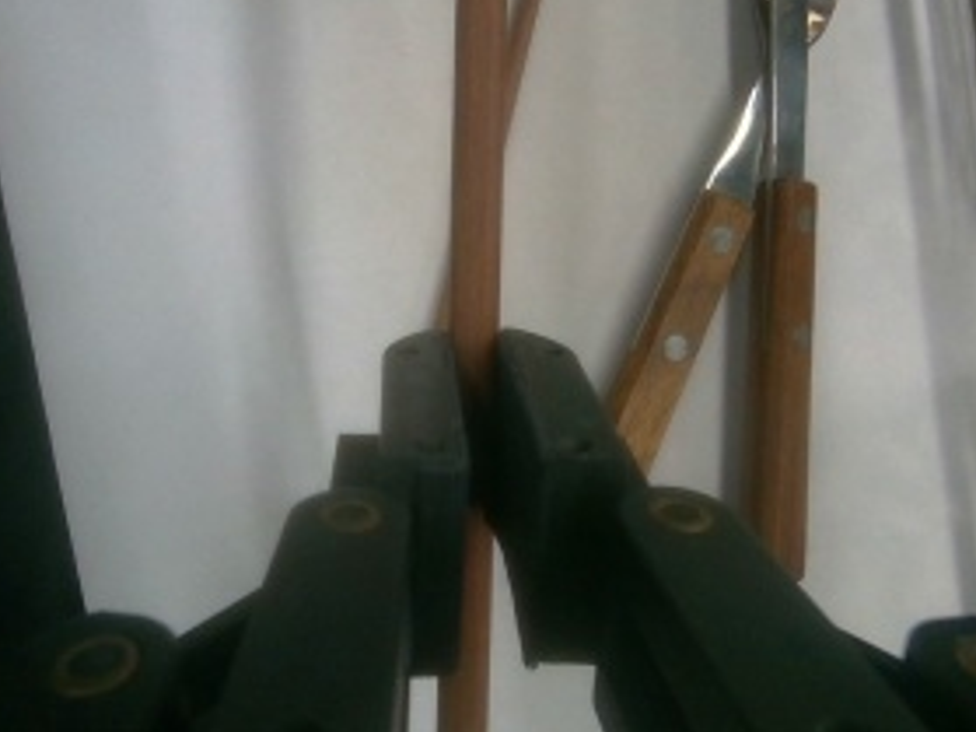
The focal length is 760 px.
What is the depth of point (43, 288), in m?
0.157
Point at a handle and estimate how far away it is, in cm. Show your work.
Position in the image: (690, 288)
Edges: (650, 318), (701, 339)
Size in pixels = sqrt((701 - 650)**2 + (339 - 318)**2) = 55 px
Actual size ~ 1.3 cm
Depth = focal length * actual size / size in pixels = 760 * 1.3 / 55 = 18.0 cm
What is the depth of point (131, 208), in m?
0.160
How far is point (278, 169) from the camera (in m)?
0.166
